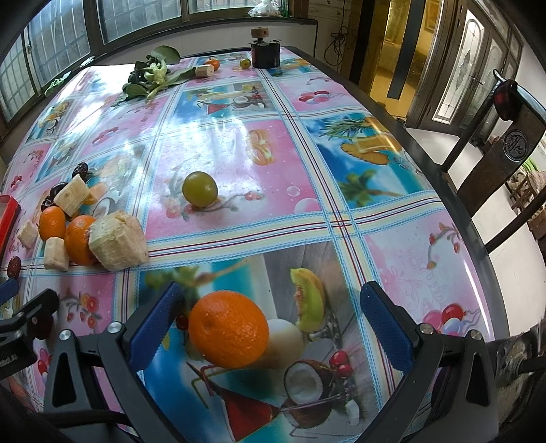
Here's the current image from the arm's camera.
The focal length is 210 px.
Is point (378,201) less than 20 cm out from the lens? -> yes
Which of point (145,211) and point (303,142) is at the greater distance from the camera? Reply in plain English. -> Ranking point (145,211) and point (303,142) by depth, the farther comes out as point (303,142).
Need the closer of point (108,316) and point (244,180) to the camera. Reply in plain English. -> Of the two, point (108,316) and point (244,180), the one nearest the camera is point (108,316).
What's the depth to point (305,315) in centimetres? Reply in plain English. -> By my estimate, point (305,315) is 10.4 cm from the camera.
